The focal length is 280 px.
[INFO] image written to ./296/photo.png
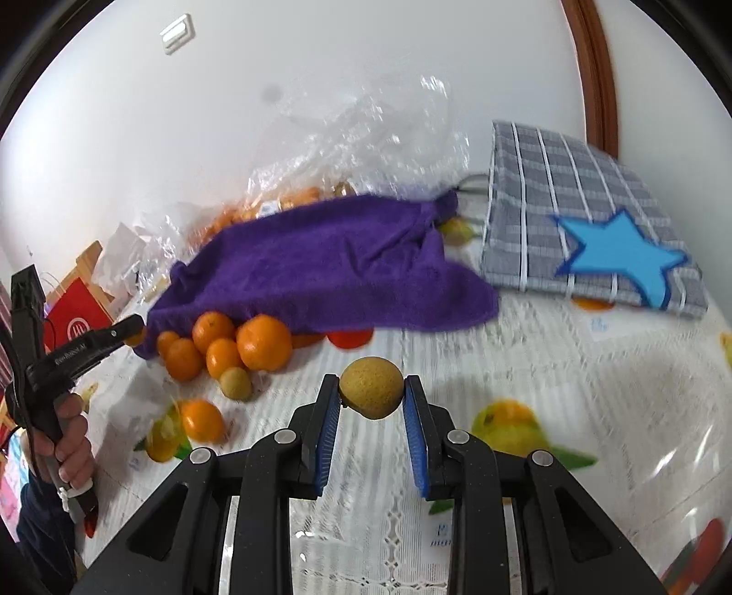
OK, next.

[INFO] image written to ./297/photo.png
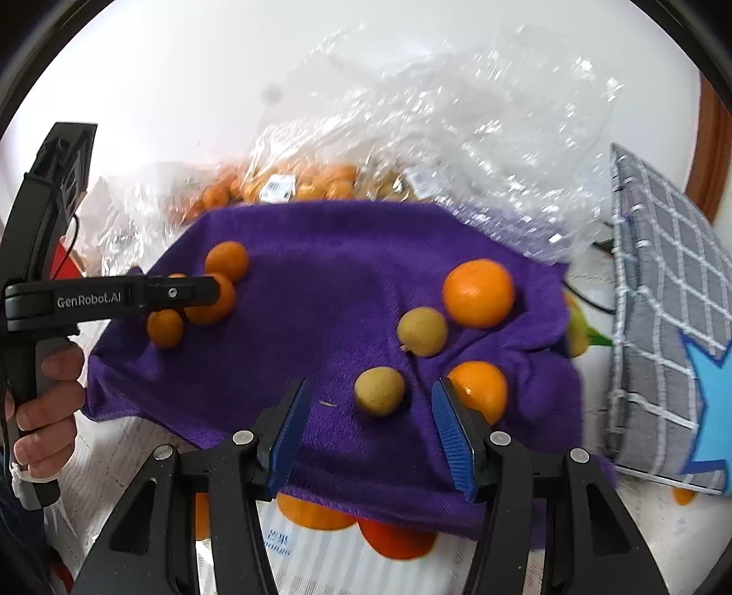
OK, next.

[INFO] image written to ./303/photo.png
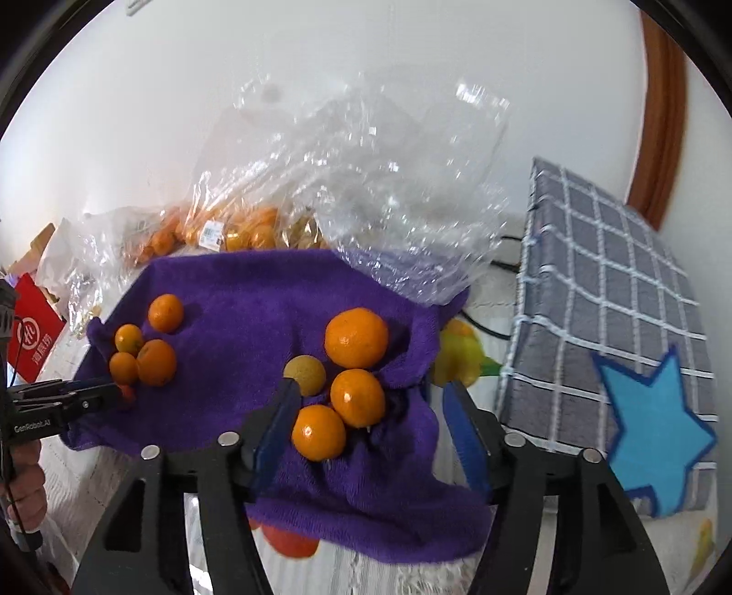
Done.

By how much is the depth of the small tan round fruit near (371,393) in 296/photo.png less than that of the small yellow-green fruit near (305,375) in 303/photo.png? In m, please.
0.066 m.
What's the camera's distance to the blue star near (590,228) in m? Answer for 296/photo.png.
0.210 m.
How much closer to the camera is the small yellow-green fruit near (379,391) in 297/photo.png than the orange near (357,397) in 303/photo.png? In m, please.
0.025 m.
